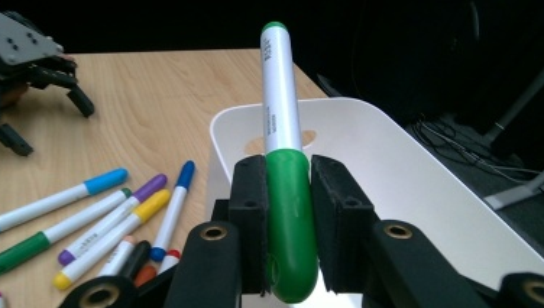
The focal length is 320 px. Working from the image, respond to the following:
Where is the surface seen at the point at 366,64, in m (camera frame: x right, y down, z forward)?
(0.483, -0.459, 1.630)

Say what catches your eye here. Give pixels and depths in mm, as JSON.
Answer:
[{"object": "white bin", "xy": [418, 181], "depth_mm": 272}]

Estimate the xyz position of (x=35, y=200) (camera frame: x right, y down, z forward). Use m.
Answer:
(-0.248, 0.048, 0.318)

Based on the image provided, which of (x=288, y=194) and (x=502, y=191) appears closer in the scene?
(x=288, y=194)

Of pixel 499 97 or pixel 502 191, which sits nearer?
pixel 502 191

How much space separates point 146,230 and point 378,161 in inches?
9.61

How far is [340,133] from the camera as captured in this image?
0.33 meters

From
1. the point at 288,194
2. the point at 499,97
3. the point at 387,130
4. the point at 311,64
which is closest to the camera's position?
the point at 288,194

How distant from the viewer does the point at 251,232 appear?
0.07 metres

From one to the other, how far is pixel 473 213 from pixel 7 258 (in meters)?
0.38

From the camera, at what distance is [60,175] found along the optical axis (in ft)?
1.13

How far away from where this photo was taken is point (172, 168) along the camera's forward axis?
1.290 ft

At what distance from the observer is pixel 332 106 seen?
0.33 m

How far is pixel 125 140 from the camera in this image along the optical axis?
16.08 inches

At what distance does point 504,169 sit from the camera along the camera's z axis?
68.75 inches

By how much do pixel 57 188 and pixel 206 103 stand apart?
0.816 feet

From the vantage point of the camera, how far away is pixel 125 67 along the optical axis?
1.741 feet
